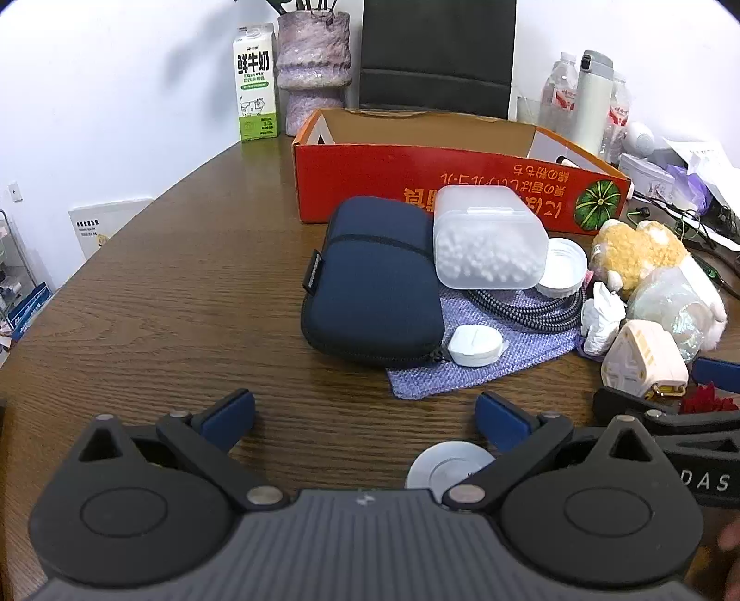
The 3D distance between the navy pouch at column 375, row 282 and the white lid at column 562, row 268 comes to 5 inches.
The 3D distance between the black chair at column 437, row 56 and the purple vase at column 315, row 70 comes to 8 inches.
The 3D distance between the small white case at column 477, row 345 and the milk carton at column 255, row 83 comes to 23 inches.
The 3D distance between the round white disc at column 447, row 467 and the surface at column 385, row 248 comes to 5 inches.
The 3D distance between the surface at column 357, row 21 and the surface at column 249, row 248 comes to 21 inches.
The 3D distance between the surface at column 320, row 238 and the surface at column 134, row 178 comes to 32 inches.
